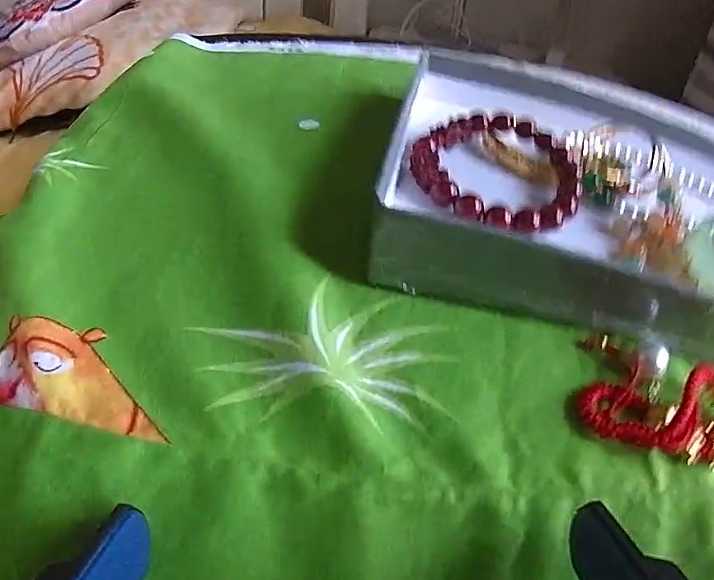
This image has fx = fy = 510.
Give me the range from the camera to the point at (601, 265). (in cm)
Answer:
Maybe 14.1 centimetres.
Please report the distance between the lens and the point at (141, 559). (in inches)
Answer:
It's roughly 3.8 inches from the lens.
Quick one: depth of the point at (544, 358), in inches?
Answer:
That's 6.0 inches.
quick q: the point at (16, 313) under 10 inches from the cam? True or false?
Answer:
true
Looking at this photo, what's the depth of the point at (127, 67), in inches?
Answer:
Roughly 23.4 inches.
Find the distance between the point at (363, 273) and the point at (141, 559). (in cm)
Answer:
Just about 11.4 centimetres.
